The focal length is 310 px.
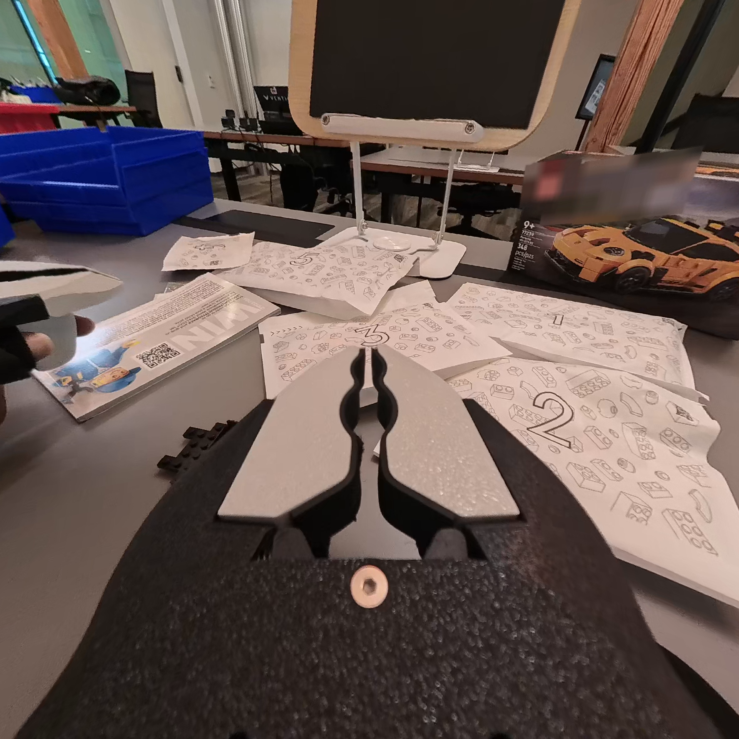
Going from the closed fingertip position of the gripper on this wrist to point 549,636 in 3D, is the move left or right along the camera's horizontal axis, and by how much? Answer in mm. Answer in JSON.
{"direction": "right", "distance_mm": 25}

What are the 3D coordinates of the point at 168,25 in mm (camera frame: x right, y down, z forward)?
(-2411, -4136, 3724)

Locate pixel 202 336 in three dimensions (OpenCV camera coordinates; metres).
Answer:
(-0.164, -0.032, 0.305)

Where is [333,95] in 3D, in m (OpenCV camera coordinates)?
(-0.047, -0.361, 0.409)

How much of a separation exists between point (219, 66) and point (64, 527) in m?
6.086

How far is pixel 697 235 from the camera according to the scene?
0.308 metres

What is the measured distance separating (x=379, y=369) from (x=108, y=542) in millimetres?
178

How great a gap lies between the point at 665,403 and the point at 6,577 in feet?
1.293

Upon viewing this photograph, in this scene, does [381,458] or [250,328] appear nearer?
[381,458]

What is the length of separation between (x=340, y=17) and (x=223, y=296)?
0.374 metres

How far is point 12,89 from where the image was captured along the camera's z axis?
2.433 metres

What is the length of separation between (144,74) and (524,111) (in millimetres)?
4549

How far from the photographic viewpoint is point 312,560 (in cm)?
5.3

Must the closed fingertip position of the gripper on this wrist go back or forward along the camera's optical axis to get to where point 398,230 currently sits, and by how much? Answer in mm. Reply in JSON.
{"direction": "forward", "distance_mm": 451}

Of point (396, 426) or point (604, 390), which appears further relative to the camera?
point (604, 390)

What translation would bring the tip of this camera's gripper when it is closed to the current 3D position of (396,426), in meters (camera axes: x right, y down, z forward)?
(0.007, 0.025, -0.059)

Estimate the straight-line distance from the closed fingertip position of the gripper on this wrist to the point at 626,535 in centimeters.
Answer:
15.9

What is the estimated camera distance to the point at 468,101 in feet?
1.179

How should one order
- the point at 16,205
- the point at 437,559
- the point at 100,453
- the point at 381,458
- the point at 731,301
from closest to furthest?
the point at 437,559, the point at 381,458, the point at 100,453, the point at 731,301, the point at 16,205

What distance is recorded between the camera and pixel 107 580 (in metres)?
0.153

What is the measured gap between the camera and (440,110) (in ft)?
1.218

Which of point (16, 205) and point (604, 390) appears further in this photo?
point (16, 205)

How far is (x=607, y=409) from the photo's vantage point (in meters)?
0.218

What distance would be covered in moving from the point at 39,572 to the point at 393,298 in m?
0.332

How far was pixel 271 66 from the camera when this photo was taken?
159.56 inches

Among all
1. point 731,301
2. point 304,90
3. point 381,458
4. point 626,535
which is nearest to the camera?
point 381,458

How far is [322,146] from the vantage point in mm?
1643
